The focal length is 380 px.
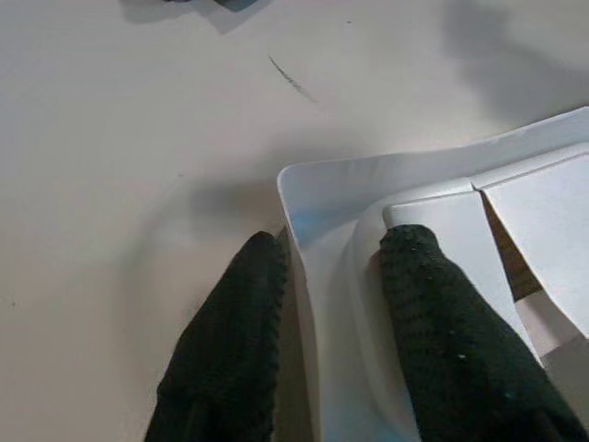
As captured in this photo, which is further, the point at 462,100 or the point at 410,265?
the point at 462,100

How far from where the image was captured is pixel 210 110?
0.521 feet

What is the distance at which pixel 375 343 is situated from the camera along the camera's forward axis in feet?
0.296

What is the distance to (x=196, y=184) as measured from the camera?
5.54 inches

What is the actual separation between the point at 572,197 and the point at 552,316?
0.041 metres

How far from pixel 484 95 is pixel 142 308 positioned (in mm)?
157

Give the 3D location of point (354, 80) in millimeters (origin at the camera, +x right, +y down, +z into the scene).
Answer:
(25, -63, 165)

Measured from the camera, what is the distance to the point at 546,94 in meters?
0.155

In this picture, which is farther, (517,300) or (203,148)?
(203,148)

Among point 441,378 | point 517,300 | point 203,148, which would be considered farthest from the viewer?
point 203,148

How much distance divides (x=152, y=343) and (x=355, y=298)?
0.066 metres

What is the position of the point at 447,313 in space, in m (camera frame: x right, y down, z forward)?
(0.025, 0.015, 0.064)

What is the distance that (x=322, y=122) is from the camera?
0.154 meters

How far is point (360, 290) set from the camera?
0.330ft

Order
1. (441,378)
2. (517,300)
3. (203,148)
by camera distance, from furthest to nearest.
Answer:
(203,148), (517,300), (441,378)

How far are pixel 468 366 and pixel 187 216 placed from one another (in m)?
0.105

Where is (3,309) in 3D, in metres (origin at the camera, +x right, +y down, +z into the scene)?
(-0.097, 0.028, 0.122)

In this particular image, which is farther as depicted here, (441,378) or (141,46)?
(141,46)

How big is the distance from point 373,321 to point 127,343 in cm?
7.8

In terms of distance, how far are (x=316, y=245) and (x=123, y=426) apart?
7.6 centimetres

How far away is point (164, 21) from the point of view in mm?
184

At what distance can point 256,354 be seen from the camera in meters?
0.062

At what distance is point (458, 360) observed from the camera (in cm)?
5.9
